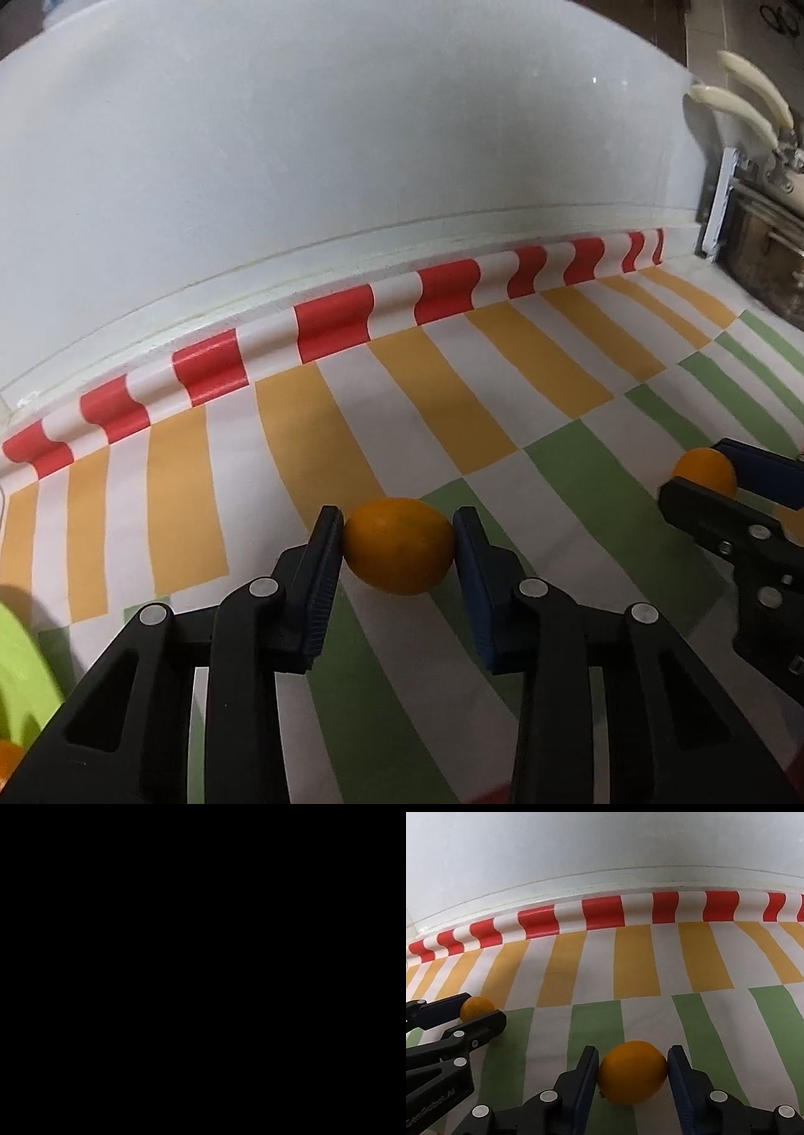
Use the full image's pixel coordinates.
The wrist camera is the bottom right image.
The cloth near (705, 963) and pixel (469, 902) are 29.2 centimetres apart.
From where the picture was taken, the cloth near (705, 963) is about 20.1 centimetres away.
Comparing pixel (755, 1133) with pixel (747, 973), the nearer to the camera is pixel (755, 1133).
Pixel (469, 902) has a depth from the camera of 26.4 centimetres.
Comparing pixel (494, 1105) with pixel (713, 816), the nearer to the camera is pixel (494, 1105).
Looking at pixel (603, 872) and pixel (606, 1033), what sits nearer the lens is pixel (606, 1033).
